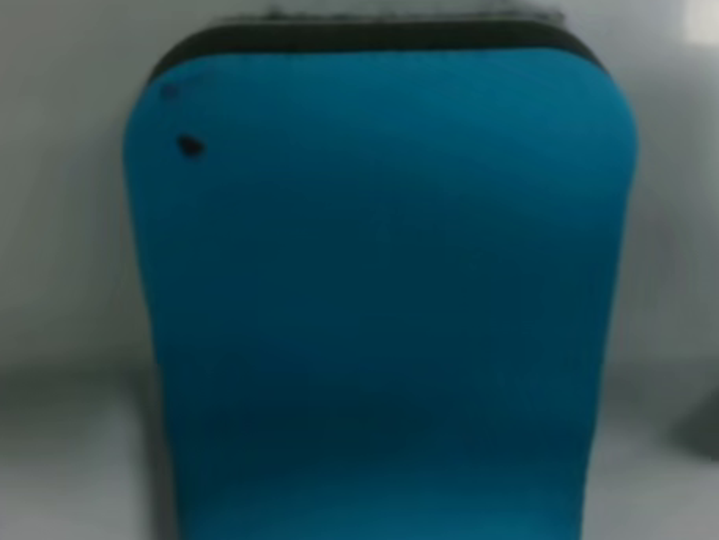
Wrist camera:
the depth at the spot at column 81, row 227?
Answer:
116 mm
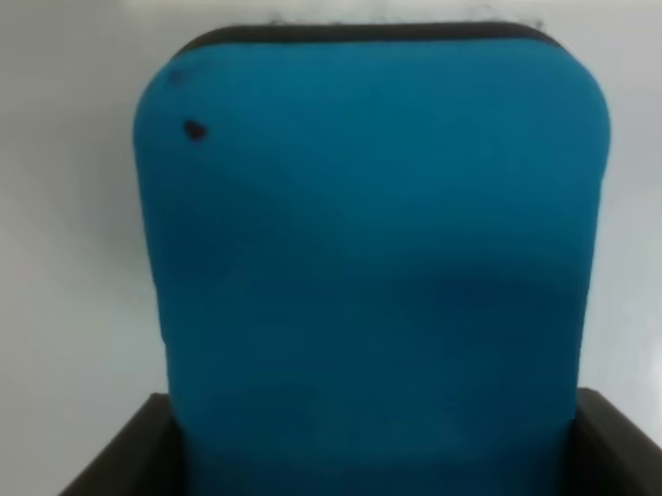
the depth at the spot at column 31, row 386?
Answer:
264 mm
